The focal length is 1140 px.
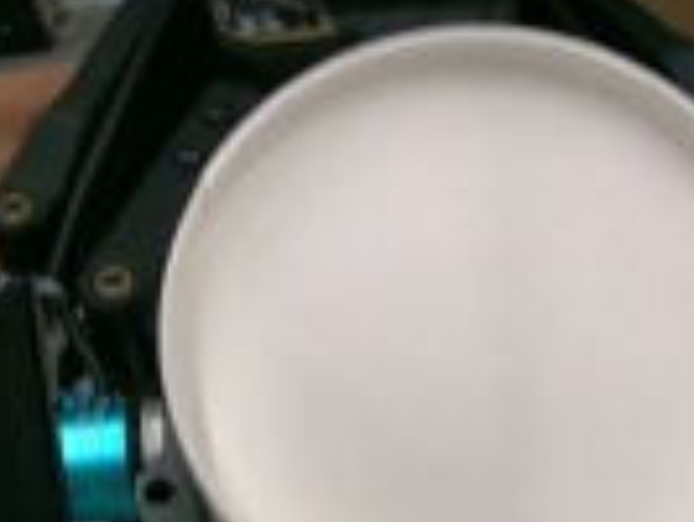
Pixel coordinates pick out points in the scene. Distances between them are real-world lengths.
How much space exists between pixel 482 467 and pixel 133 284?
0.07 metres

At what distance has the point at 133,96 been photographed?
0.18 metres

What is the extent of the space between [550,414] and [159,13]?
120 millimetres

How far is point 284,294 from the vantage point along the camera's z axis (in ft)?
0.33

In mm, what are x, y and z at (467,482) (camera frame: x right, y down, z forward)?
(11, 20, 101)

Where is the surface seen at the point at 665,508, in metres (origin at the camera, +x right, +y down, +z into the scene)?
(0.028, 0.022, 0.098)

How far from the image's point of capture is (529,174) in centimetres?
10.9

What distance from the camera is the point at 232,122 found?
0.591ft

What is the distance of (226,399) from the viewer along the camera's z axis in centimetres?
10.4

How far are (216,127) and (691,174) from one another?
0.09 meters

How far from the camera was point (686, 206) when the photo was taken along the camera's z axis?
0.356 ft

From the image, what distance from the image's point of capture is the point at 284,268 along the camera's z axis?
10.2 centimetres

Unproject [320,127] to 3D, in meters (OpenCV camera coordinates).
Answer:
(-0.002, -0.011, 0.098)

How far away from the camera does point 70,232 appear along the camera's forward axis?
0.542ft

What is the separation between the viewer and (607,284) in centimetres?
10.5
